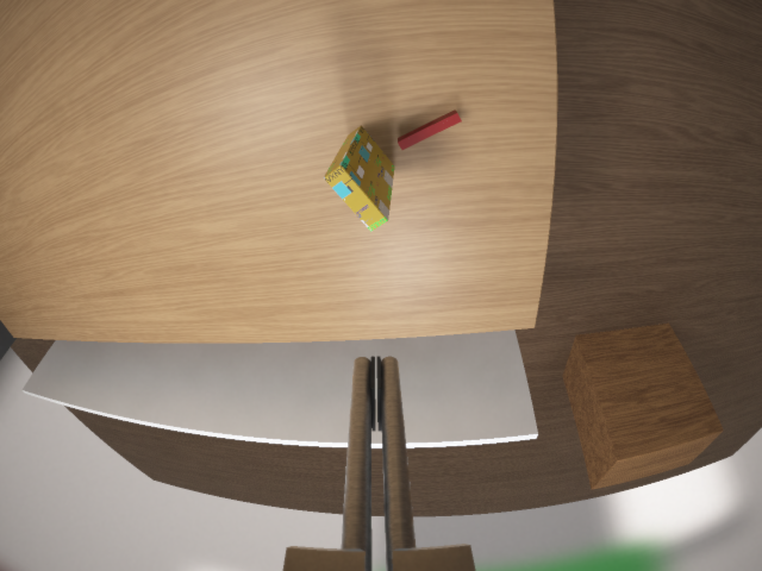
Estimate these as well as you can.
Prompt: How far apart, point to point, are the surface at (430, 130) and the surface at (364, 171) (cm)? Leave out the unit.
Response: 11

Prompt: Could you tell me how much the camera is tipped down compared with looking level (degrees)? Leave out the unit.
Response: 51

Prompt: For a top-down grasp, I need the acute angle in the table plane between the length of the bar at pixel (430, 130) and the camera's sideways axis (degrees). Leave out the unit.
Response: 31

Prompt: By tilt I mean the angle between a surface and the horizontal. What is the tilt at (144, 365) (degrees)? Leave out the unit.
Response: 90

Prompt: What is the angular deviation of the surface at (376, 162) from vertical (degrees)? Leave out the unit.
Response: 0

